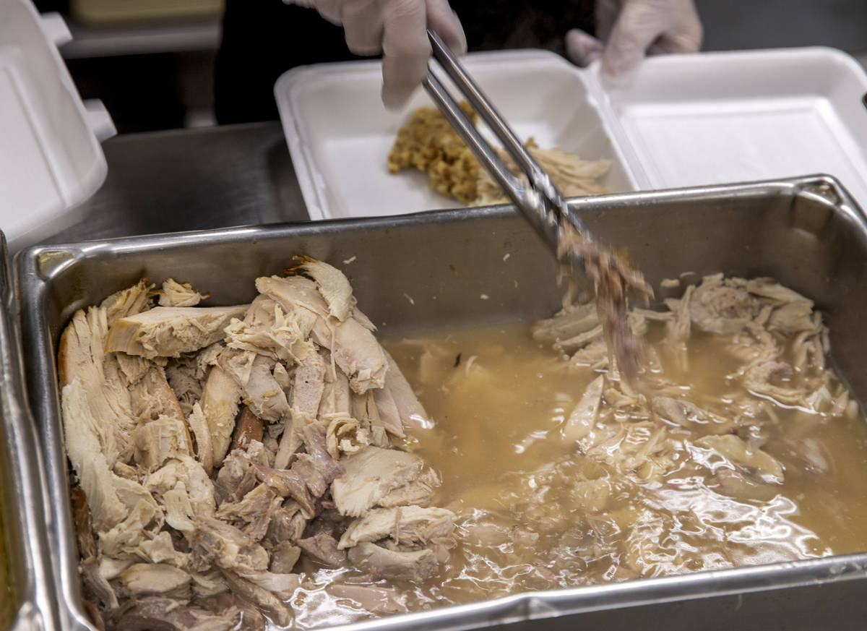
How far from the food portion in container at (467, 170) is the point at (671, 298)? 6.6 inches.
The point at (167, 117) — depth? 49.4 inches.
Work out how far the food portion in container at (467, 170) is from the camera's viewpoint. 34.5 inches.
